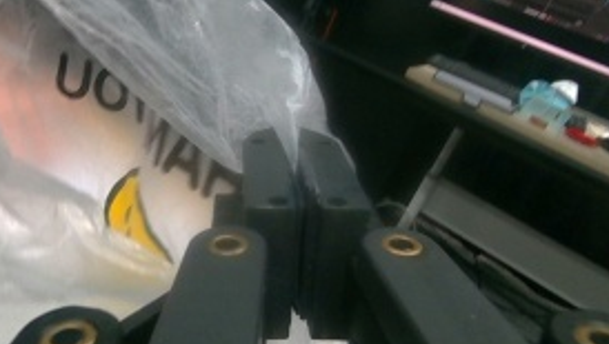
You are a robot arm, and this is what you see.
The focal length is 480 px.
Q: how far between point 205,34 and point 594,249
a: 172 centimetres
b: 371 centimetres
c: 80 centimetres
d: 37 centimetres
A: a
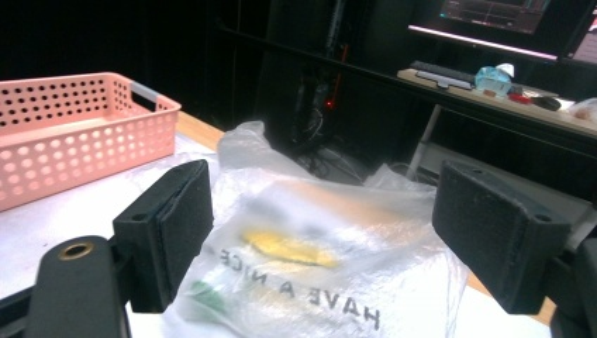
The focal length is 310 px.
Q: how far between point 451,218 and point 379,128
a: 181 centimetres
b: 84 centimetres
A: a
